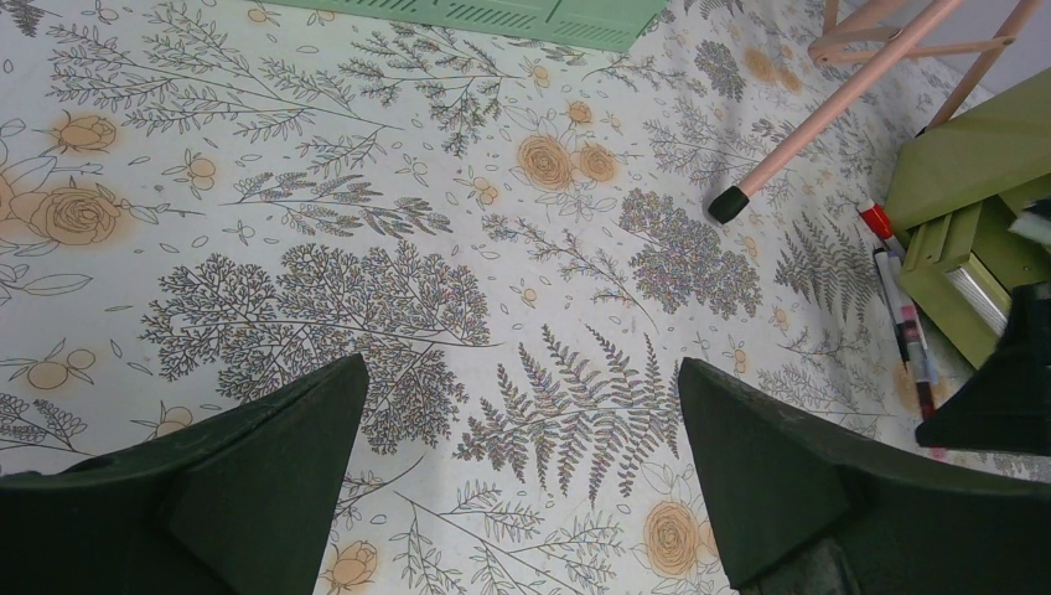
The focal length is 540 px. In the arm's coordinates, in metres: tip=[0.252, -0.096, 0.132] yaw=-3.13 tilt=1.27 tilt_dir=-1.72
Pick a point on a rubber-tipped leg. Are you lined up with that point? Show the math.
Rubber-tipped leg: at (728, 205)
Where the gripper would land, going straight down: (407, 425)
Gap right in the image ≈ 0.215 m
Gap up in the image ≈ 0.168 m
Image right, in the arm's axes = (cos(yaw), sin(yaw)) = (cos(-3.13), sin(-3.13)) = (-1.000, -0.012)
Image up, in the arm's axes = (-sin(yaw), cos(yaw)) = (0.012, -1.000)
Move = gap right × image right + gap up × image up = 0.215 × (-1.000, -0.012) + 0.168 × (0.012, -1.000) = (-0.213, -0.171) m
Target = tip + move = (0.252, -0.096) + (-0.213, -0.171) = (0.039, -0.267) m
Length of the move = √((-0.213)² + (-0.171)²) = 0.273 m
Lined up (within 0.02 m)? 0.273 ≥ 0.02, so no
